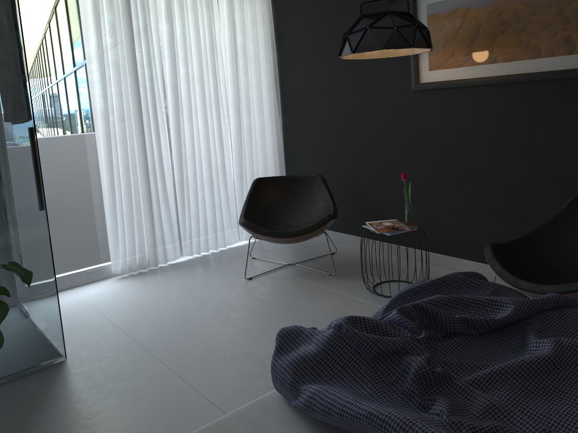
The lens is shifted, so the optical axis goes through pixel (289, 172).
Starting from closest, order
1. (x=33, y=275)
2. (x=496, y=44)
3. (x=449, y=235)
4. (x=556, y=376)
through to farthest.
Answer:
(x=556, y=376)
(x=33, y=275)
(x=496, y=44)
(x=449, y=235)

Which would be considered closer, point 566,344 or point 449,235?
point 566,344

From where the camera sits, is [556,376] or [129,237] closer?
[556,376]

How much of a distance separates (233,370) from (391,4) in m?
2.24

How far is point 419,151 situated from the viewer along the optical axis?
3770 mm

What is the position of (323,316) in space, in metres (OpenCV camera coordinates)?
(0.21, 0.88, 3.05)

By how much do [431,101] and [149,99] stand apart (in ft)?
7.39

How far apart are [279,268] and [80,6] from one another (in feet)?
8.26

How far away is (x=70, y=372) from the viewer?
2580mm

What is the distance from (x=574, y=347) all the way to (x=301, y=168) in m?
3.60

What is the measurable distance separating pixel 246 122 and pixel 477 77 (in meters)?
2.19

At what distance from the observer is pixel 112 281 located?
156 inches

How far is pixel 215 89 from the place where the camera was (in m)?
4.47

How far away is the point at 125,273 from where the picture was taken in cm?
407

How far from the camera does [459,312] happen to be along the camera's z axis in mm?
1613

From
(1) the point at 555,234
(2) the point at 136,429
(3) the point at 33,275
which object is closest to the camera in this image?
(2) the point at 136,429

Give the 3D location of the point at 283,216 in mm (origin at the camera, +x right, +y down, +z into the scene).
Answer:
(-50, 372, 4194)

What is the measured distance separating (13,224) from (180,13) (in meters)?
2.39

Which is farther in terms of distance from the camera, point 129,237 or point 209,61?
point 209,61

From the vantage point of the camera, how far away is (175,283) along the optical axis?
3806 millimetres

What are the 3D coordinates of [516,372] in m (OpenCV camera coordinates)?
(0.60, 0.53, 1.31)

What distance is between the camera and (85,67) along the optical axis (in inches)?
154

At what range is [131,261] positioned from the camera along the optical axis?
13.5ft
